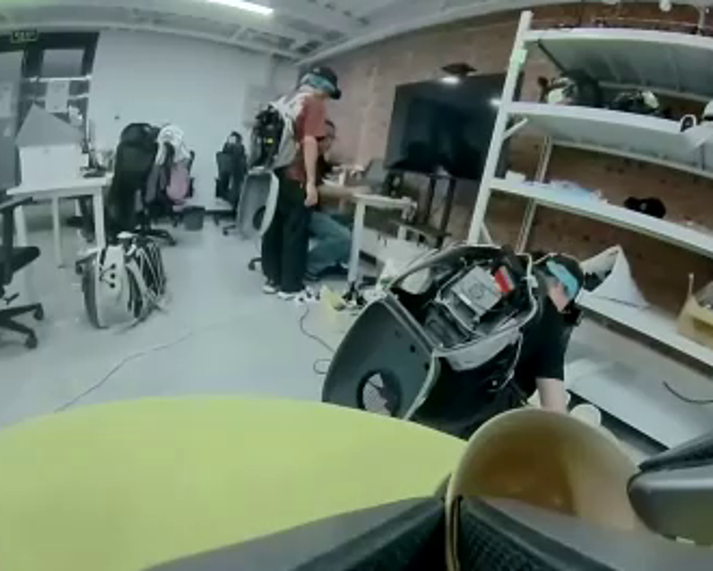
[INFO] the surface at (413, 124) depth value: 257 cm
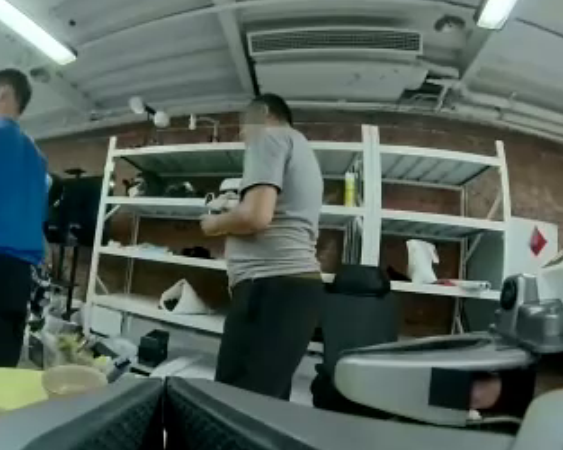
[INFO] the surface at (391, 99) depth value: 271 cm
